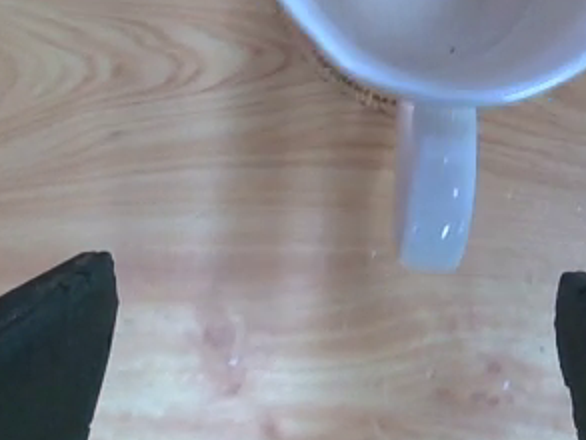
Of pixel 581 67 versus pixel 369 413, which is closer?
pixel 581 67

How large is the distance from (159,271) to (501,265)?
114 millimetres

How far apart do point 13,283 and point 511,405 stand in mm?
173

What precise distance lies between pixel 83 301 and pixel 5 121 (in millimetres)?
149

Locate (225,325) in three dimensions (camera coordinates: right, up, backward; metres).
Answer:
(-0.022, -0.035, -0.266)

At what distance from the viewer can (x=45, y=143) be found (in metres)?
0.262

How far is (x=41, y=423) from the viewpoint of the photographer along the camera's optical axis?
0.117 m

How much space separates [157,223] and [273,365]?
0.061 m

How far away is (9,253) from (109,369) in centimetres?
5.1

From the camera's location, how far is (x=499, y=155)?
253 millimetres

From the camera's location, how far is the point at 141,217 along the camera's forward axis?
0.263m

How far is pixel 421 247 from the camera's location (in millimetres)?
179

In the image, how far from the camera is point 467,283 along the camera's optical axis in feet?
0.849

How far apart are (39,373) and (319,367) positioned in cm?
15.8

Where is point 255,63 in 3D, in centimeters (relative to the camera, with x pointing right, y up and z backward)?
(-1.2, 5.1, -25.5)

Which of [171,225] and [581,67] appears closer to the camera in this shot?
[581,67]

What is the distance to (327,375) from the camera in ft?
0.870

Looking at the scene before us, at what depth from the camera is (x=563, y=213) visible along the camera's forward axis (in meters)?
0.254

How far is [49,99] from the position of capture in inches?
10.26

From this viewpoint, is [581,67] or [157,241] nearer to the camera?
[581,67]

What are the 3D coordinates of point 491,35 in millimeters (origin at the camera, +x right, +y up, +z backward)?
(63, 59, -244)
